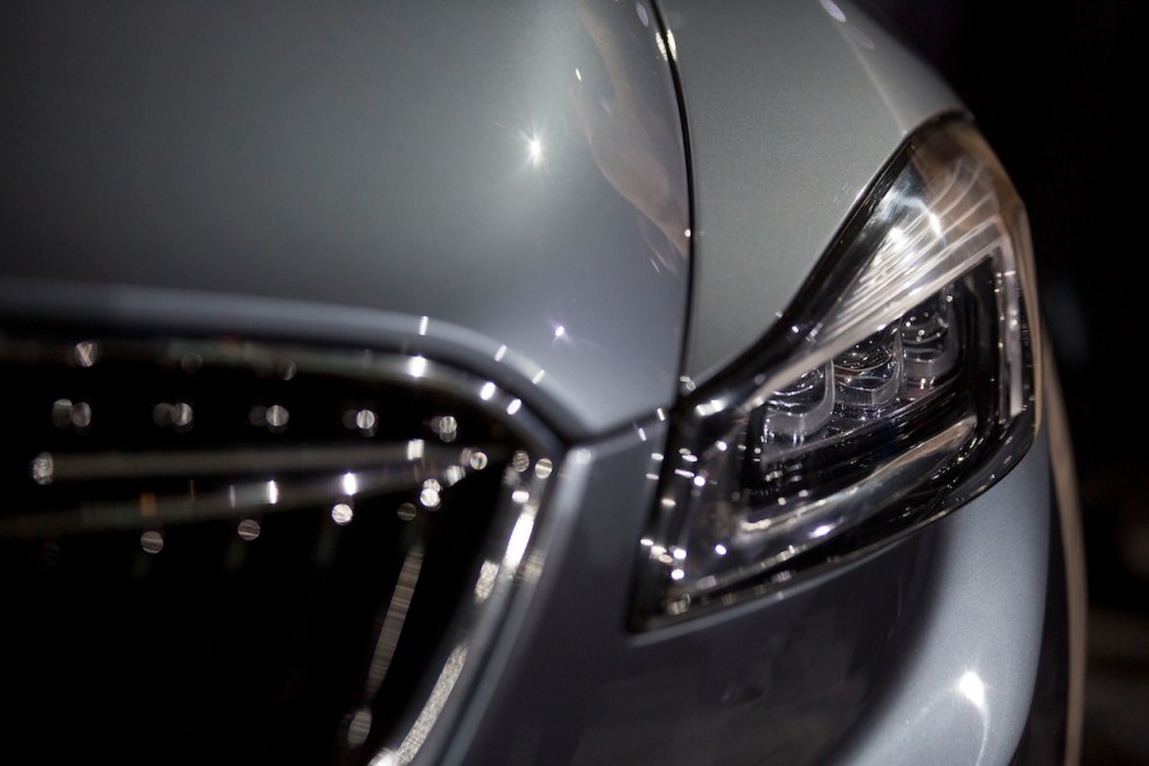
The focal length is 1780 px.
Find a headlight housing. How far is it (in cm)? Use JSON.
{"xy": [861, 391], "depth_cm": 143.1}
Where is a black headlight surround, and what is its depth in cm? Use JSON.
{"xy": [791, 339], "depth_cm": 136.9}
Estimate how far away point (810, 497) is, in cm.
138.5
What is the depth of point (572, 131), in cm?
139.6
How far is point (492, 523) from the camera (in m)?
1.30
